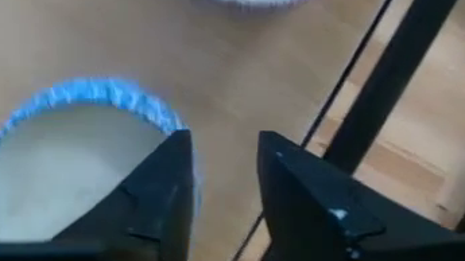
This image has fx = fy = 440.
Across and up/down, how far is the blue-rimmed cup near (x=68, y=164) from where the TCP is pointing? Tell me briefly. You'd go 4.5 centimeters left and 1.3 centimeters down.
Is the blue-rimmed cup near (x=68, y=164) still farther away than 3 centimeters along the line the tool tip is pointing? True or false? False.
